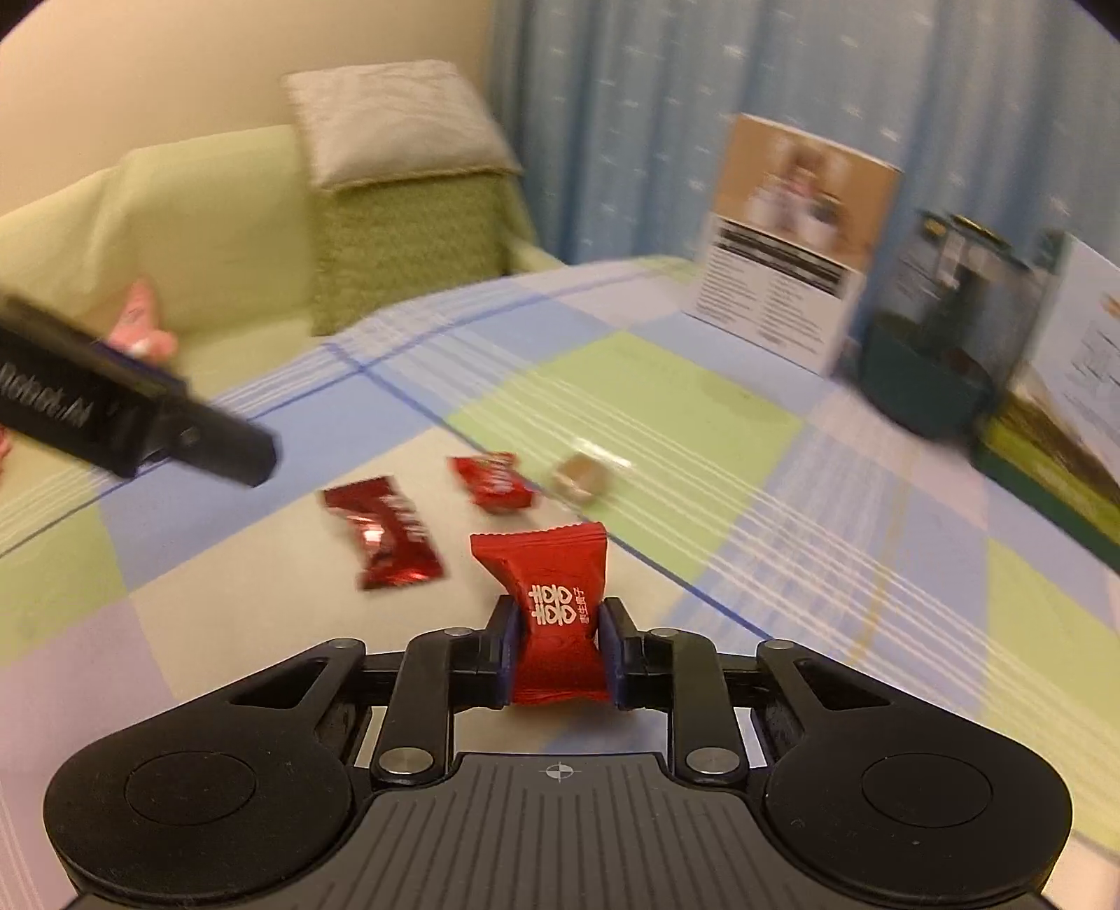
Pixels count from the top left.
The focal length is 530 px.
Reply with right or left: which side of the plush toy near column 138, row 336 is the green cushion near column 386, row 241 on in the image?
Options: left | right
right
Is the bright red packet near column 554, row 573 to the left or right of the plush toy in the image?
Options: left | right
right
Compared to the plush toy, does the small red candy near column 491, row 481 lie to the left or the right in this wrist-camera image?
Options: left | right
right
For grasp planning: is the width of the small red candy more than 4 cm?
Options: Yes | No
No
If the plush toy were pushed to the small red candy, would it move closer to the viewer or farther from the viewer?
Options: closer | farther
closer
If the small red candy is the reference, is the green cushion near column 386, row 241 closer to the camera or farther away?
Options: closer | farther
farther
